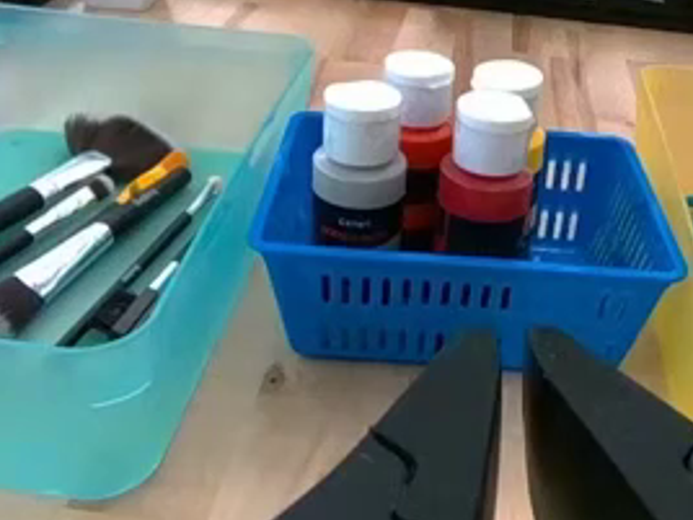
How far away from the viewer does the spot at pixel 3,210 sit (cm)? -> 38.8 cm
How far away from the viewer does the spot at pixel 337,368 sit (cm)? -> 32.3 cm
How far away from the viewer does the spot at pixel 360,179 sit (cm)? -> 28.7 cm
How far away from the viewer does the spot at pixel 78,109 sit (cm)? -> 47.1 cm
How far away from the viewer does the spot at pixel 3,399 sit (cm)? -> 24.3 cm
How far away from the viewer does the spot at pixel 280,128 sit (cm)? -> 37.7 cm
